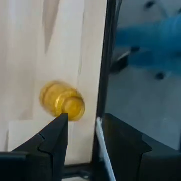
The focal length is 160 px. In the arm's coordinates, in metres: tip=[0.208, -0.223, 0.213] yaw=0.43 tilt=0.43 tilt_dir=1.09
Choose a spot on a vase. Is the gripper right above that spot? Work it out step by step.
Vase: pixel (61, 100)
Where the gripper would land: (39, 91)
Offset right in the image: about 0.020 m
Offset up in the image: about -0.006 m
Image right, in the arm's axes = (cos(yaw), sin(yaw)) = (cos(0.43), sin(0.43)) = (0.909, 0.417)
Image up, in the arm's axes = (-sin(yaw), cos(yaw)) = (-0.417, 0.909)
Move = offset right * image right + offset up * image up = 0.020 * (0.909, 0.417) + (-0.006) * (-0.417, 0.909) = (0.021, 0.003) m
Goal = tip + move = (0.208, -0.223) + (0.021, 0.003) = (0.229, -0.220) m
Distance to move = sqrt(0.021^2 + 0.003^2) = 0.021 m
Lined up (within 0.02 m)? 0.021 >= 0.02, so no
